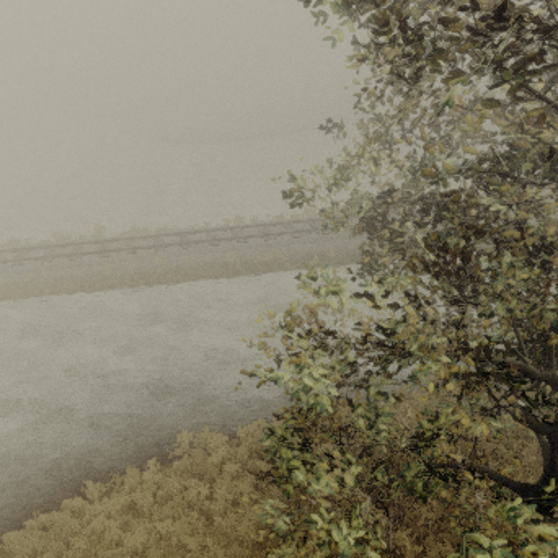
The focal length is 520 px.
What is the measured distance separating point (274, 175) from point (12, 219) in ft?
66.6

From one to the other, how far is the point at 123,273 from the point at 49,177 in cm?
2539

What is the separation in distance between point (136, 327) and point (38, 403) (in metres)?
5.68

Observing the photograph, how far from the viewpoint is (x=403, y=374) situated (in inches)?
713

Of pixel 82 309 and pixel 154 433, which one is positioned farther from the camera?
pixel 82 309

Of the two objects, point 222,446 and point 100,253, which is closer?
point 222,446

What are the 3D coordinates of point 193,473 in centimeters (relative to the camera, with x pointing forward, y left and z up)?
(1329, 230, -523)

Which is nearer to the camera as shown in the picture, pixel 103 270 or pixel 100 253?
pixel 103 270

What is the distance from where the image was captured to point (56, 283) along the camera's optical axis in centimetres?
2347

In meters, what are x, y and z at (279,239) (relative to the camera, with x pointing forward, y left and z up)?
(27.63, 0.14, 1.93)

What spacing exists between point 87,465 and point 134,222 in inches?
857

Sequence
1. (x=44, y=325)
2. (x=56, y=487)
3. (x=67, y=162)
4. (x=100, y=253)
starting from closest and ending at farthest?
(x=56, y=487), (x=44, y=325), (x=100, y=253), (x=67, y=162)

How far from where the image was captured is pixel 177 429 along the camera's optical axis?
1496 centimetres

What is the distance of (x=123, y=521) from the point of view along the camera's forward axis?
11.6 m

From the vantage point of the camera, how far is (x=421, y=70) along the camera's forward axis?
5.57m

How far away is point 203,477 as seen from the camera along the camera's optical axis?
43.1 feet

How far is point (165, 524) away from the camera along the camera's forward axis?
1125 cm

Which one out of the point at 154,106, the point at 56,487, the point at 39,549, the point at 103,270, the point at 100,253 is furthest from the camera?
the point at 154,106

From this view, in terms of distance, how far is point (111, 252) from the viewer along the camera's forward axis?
84.7 feet
